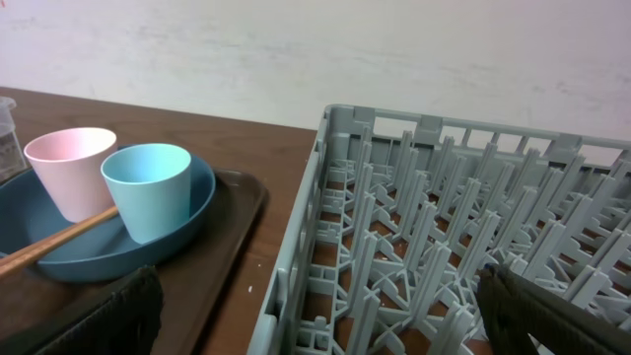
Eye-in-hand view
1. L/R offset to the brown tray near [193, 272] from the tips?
It's 11.4 cm to the left.
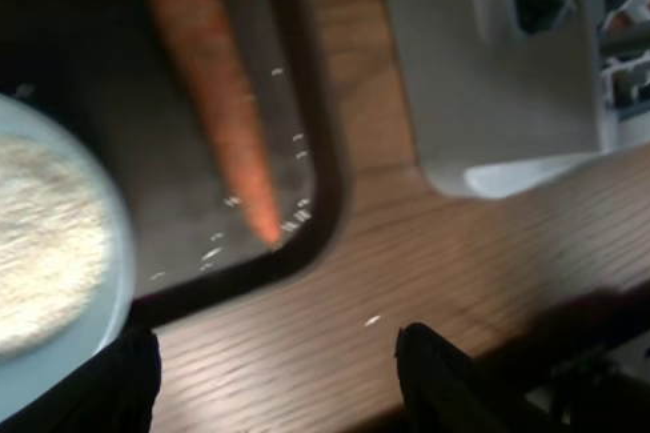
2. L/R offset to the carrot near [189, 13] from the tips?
It's 3.3 cm to the left.
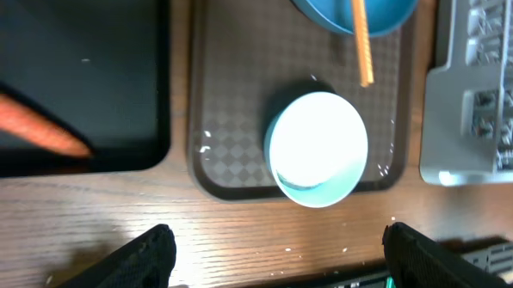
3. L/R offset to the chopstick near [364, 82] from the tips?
It's 8.9 cm to the right.
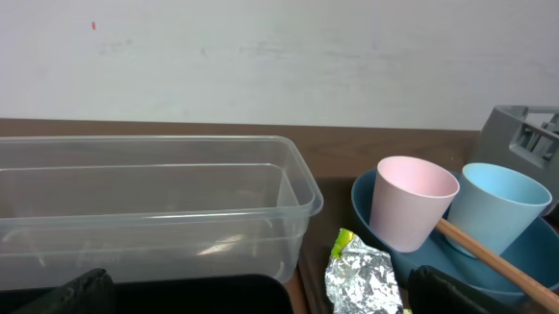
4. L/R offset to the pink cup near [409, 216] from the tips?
It's 14.2 cm to the right.
